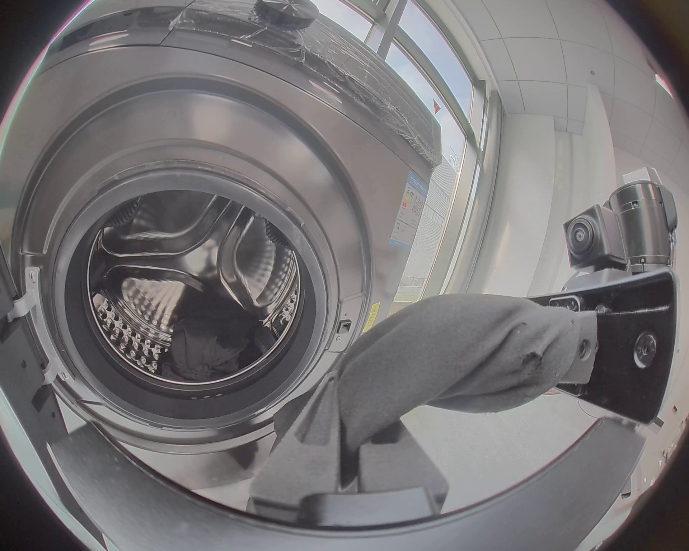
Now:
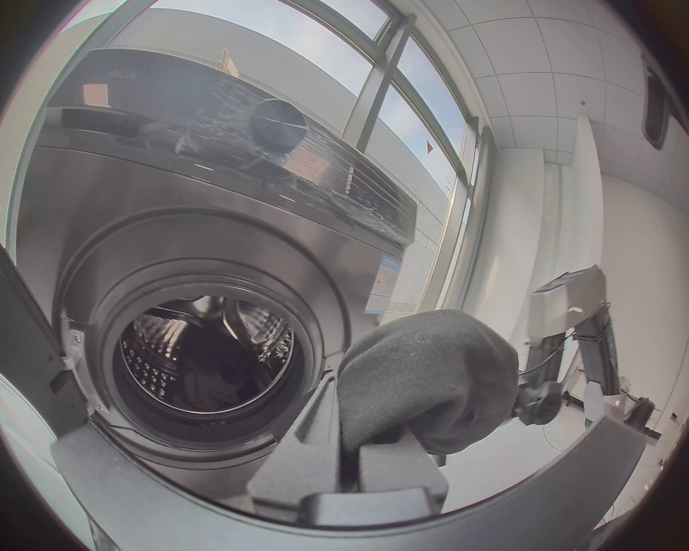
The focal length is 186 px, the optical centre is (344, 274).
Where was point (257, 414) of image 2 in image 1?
[259, 383]
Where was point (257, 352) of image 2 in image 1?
[261, 316]
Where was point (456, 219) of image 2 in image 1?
[465, 187]
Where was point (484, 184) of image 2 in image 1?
[494, 148]
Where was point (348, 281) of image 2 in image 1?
[370, 193]
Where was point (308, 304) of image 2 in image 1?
[321, 222]
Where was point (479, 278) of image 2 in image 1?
[489, 246]
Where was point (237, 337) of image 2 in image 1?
[238, 299]
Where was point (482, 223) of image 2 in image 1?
[492, 189]
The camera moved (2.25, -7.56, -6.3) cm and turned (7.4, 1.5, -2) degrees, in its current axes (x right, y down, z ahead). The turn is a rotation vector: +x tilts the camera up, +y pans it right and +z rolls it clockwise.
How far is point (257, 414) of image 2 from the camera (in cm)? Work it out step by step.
Same point in image 1: (259, 383)
Lens distortion: too large to triangulate
Estimated depth ≈ 29.0 cm
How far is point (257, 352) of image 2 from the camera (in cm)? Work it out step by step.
Same point in image 1: (261, 316)
Lens distortion: too large to triangulate
Estimated depth ≈ 53.2 cm
